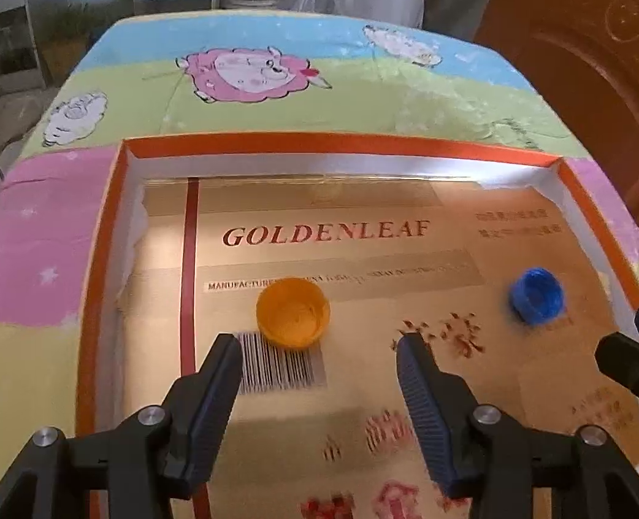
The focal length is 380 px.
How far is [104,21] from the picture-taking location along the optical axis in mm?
1204

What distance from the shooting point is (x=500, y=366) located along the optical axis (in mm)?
164

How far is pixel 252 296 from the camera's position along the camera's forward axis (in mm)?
168

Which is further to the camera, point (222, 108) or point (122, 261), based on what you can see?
point (222, 108)

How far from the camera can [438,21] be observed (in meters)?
1.21

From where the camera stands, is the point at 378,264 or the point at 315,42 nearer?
the point at 378,264

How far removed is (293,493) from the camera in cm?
12.4

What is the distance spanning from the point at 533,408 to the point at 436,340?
0.212ft

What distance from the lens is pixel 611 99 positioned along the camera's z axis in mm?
472

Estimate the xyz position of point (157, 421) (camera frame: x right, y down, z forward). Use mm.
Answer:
(-37, 37, 75)

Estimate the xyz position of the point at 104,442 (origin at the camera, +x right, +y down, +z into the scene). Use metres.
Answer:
(-0.051, 0.044, 0.072)

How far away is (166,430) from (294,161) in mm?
163

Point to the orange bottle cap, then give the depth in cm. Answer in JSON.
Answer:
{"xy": [294, 311], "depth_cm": 15.7}

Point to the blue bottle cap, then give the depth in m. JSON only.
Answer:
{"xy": [536, 295], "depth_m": 0.180}

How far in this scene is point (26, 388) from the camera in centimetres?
12.2

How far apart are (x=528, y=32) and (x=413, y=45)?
0.50 metres

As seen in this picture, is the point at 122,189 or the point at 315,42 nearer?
the point at 122,189

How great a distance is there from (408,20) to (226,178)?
1.24 metres

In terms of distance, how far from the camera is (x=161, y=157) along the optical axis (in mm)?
186

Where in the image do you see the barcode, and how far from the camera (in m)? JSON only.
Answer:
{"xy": [279, 362], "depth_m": 0.152}

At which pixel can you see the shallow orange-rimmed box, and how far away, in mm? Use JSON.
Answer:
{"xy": [95, 257], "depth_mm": 136}
